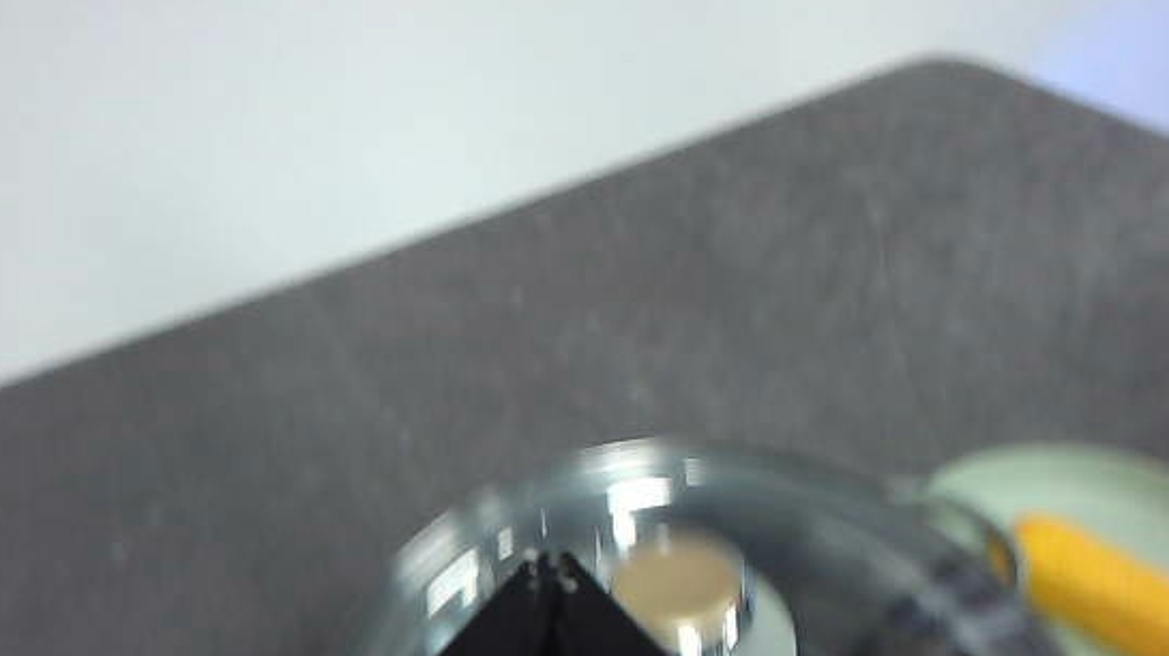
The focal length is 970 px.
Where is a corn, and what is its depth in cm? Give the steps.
Location: (1125, 605)
Opposite edges: (1100, 644), (1144, 563)
Apparent size = sqrt((1144 - 1100)^2 + (644 - 563)^2) = 92 px
Physical size ≈ 4.5 cm
Distance = focal length * physical size / apparent size = 970 * 4.5 / 92 = 47.4 cm
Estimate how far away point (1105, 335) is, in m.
0.657
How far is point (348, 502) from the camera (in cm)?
60.2
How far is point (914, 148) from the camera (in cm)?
88.6
